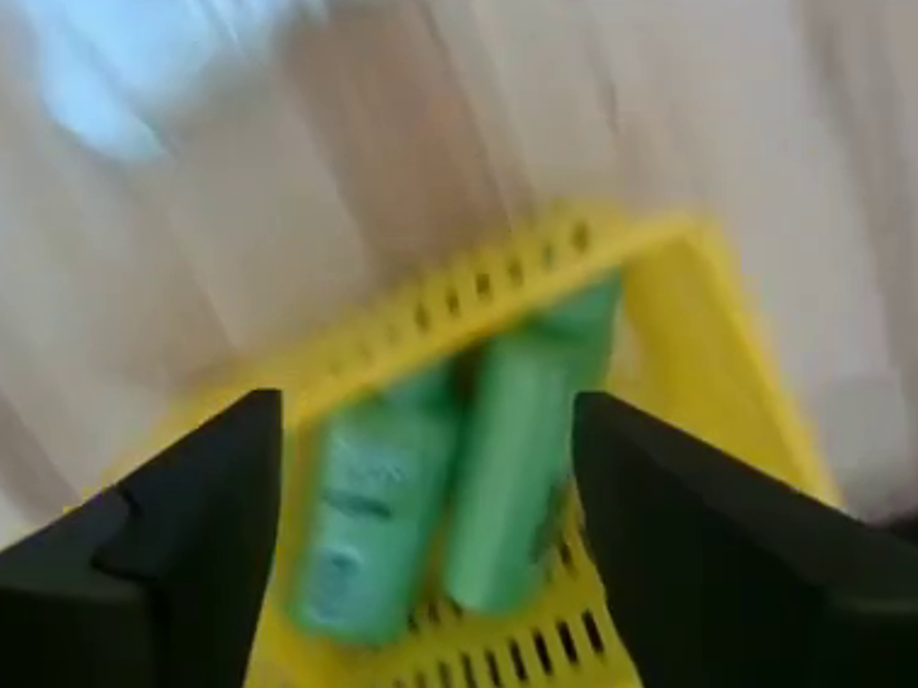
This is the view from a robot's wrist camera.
Input: Jaw opening for the green bottle located at 388,451, in m?
Output: 0.029
Input: The yellow basket is how far from the camera, in m?
Output: 0.204
Input: Estimate the distance that separates the yellow basket located at 534,662 and the green bottle located at 388,451. (in m)
Output: 0.078
